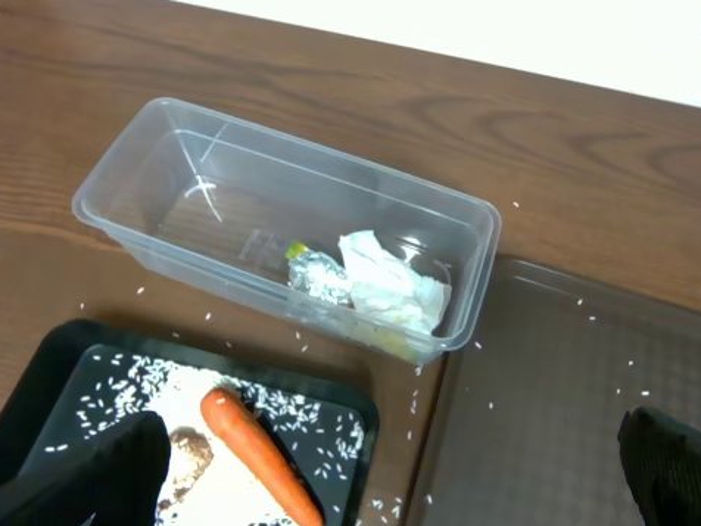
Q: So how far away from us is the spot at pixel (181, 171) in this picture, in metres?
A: The depth is 0.486 m.
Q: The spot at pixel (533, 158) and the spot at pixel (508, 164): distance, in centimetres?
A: My estimate is 3.3 cm.
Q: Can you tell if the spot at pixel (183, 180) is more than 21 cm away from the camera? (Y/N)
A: Y
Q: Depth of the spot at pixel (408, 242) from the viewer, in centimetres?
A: Estimated at 46.5 cm.
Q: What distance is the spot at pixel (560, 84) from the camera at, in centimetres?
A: I'd say 58.2 cm.
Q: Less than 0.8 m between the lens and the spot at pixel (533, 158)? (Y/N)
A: Y
